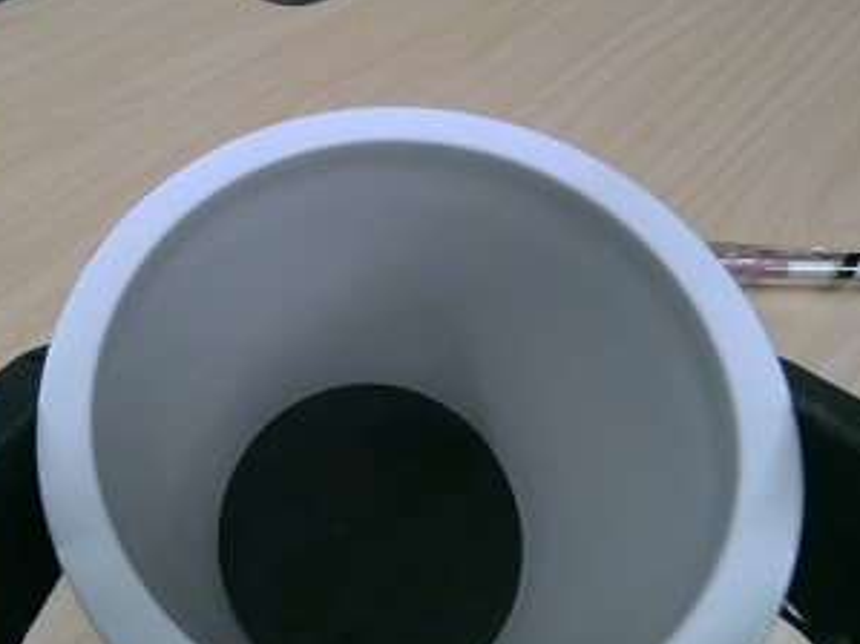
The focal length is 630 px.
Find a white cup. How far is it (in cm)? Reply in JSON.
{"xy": [409, 248], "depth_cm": 10.3}
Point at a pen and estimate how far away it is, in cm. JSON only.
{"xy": [760, 265], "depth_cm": 20.8}
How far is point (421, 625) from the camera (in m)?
0.116
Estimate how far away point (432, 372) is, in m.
0.132
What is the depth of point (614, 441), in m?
0.094
